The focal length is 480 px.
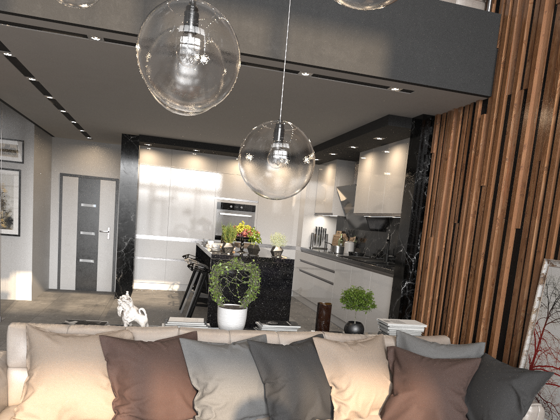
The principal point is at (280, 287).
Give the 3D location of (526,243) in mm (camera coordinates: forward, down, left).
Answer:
(3303, -306, -1700)

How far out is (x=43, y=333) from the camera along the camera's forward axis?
266 cm

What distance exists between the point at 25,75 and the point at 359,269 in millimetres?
3939

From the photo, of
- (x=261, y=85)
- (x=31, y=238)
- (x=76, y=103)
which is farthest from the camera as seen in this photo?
(x=31, y=238)

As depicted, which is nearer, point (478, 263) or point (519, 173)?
point (519, 173)

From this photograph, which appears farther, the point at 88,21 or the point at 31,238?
the point at 31,238

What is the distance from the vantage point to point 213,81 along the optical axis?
3.47 feet

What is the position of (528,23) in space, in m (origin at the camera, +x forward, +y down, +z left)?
(3.38, -1.87, -1.75)

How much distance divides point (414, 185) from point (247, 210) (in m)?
4.05

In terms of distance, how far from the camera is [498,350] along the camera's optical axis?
139 inches

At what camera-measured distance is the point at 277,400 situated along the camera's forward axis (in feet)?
9.05

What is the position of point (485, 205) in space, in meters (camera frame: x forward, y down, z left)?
(3.70, -0.63, -1.59)

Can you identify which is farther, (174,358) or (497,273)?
(497,273)

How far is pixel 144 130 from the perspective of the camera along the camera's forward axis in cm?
674

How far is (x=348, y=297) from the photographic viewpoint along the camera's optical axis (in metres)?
3.64

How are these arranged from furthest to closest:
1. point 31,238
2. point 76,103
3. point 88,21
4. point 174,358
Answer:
point 31,238 → point 76,103 → point 88,21 → point 174,358

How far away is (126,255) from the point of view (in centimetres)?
747

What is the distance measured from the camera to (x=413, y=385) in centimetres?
293

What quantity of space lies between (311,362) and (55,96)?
4.18m

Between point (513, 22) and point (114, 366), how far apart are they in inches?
143

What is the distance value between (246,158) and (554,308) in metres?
2.43

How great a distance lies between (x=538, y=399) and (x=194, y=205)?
6.15 metres

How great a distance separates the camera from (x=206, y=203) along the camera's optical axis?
7966mm
